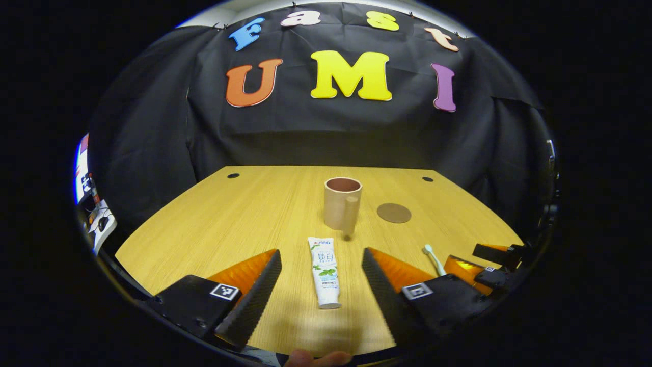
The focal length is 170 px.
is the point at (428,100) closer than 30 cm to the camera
No.
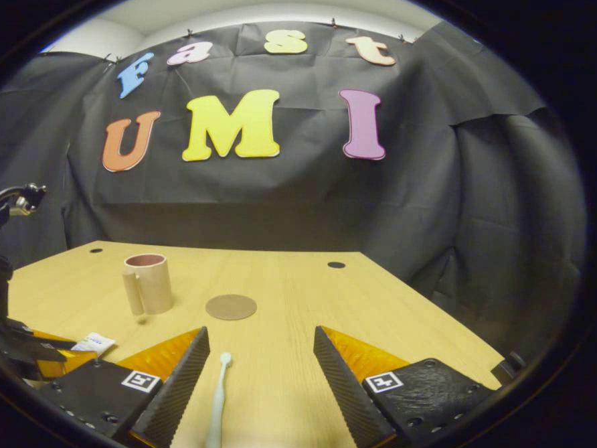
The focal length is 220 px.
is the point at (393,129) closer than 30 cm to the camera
No.
